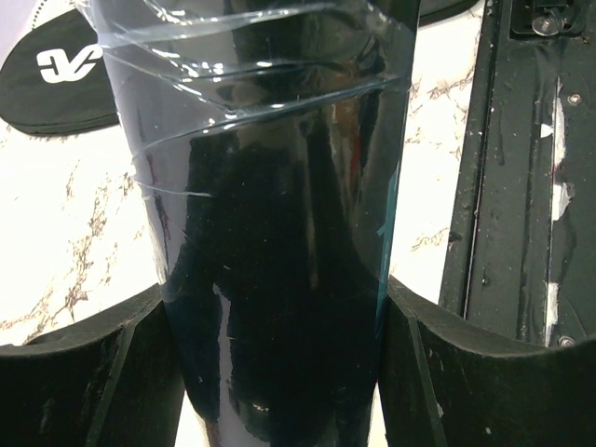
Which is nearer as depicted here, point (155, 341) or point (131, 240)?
point (155, 341)

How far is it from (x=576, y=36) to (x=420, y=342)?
0.459m

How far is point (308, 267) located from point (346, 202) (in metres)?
0.017

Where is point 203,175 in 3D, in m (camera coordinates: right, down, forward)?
(-0.020, -0.011, 0.076)

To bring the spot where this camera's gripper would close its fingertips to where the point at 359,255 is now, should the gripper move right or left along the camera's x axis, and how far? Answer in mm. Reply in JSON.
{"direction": "right", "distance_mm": 21}

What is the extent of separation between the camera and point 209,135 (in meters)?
0.072

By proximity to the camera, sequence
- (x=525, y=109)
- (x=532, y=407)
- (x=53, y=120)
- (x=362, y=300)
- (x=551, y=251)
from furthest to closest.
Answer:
1. (x=53, y=120)
2. (x=525, y=109)
3. (x=551, y=251)
4. (x=362, y=300)
5. (x=532, y=407)

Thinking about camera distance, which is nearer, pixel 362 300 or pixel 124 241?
pixel 362 300

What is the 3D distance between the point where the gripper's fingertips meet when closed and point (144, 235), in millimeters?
322

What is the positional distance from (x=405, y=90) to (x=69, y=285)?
455 mm

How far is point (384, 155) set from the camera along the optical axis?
83 millimetres

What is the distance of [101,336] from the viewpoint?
0.254 ft

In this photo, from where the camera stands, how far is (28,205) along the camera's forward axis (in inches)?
18.74

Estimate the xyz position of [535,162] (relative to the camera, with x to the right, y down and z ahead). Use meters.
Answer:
(0.228, -0.064, 0.351)

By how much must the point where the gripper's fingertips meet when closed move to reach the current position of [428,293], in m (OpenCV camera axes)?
(0.123, 0.041, 0.181)

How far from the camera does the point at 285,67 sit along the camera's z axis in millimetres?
67

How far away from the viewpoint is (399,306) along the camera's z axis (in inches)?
4.05

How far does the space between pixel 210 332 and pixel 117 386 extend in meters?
0.024

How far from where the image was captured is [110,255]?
41.9cm

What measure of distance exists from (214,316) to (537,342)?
1.012 feet

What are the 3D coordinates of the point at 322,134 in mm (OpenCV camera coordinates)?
(4, -19, 74)

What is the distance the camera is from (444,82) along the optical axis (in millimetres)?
404

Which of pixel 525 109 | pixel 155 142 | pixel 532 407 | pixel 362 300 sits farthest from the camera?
pixel 525 109

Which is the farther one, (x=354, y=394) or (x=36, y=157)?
(x=36, y=157)

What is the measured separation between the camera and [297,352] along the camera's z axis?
0.094m

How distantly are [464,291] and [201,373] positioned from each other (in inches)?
11.24

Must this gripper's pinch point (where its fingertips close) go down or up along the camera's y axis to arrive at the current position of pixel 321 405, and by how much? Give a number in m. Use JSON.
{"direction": "down", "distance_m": 0.032}
